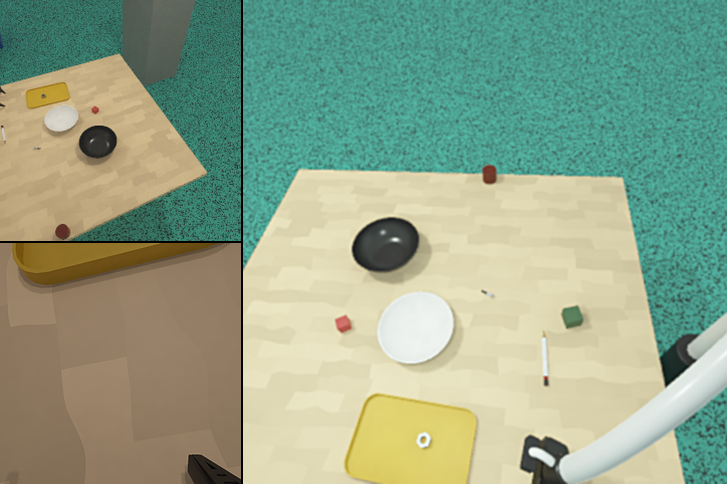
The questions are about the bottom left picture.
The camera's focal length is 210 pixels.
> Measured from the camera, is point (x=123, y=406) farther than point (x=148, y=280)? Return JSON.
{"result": false}
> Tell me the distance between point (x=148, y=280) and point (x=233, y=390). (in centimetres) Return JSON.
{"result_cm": 8.6}
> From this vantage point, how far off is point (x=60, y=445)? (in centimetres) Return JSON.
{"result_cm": 11.7}
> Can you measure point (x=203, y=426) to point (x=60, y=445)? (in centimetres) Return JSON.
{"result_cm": 7.9}
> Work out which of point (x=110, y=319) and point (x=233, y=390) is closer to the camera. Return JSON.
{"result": "point (x=233, y=390)"}
